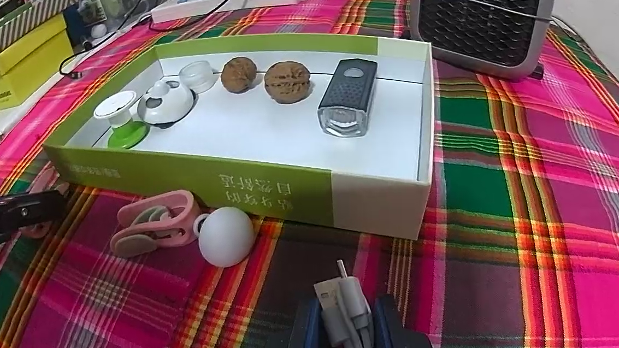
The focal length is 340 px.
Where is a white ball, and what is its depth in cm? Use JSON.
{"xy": [227, 243], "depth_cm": 12.7}
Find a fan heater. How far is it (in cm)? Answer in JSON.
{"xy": [482, 0], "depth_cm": 20.1}
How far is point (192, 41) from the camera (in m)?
0.233
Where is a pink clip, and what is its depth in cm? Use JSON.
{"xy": [157, 222], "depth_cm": 13.7}
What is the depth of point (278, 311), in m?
0.129
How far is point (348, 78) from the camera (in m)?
0.194
